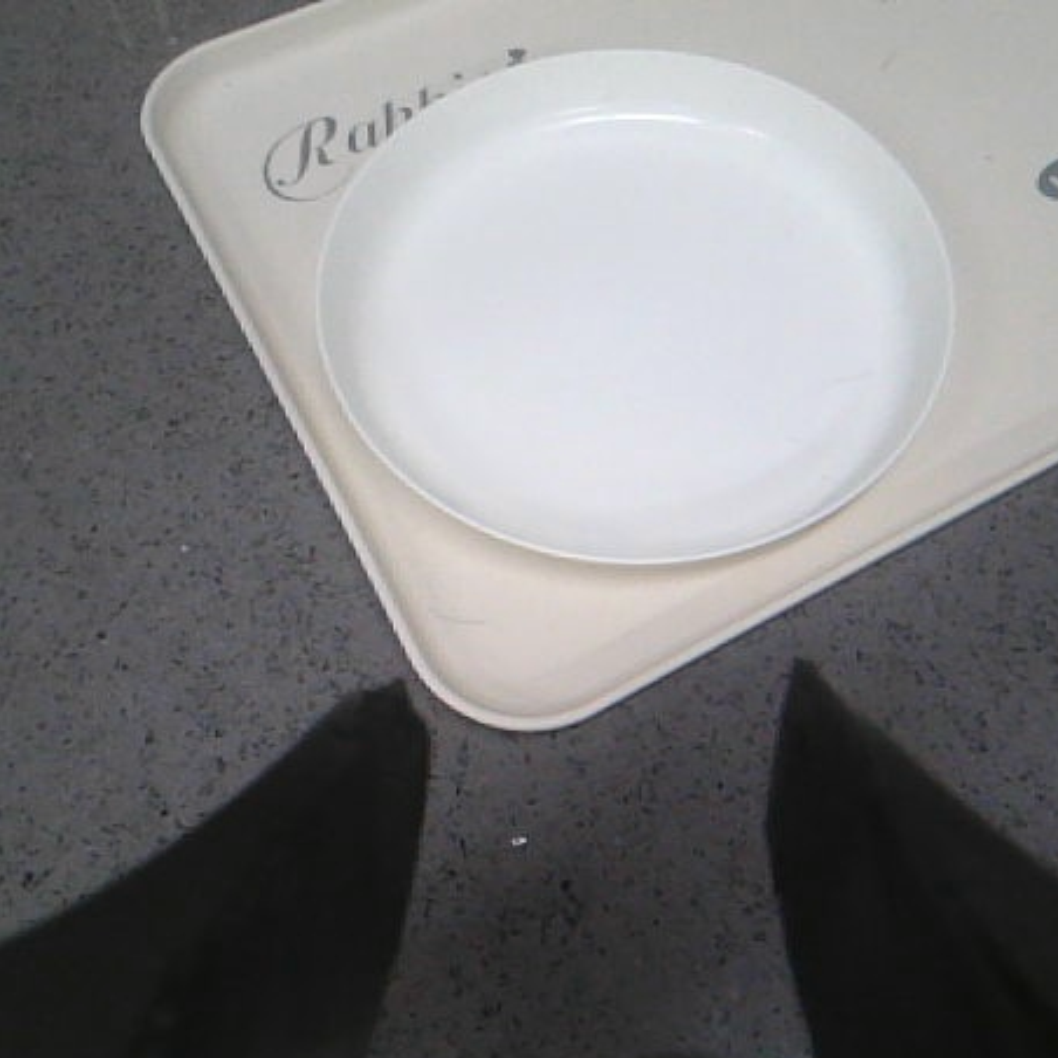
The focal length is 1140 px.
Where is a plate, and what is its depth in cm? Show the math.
Pixel: (635, 286)
Edges: (319, 307), (951, 307)
Apparent span = 951 − 319 = 632 px
True span ≈ 18.4 cm
Depth = focal length × true span ÷ apparent span = 1140 × 18.4 ÷ 632 = 33.2 cm
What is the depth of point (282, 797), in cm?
9.4
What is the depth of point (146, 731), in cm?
29.4
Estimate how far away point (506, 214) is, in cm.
36.9
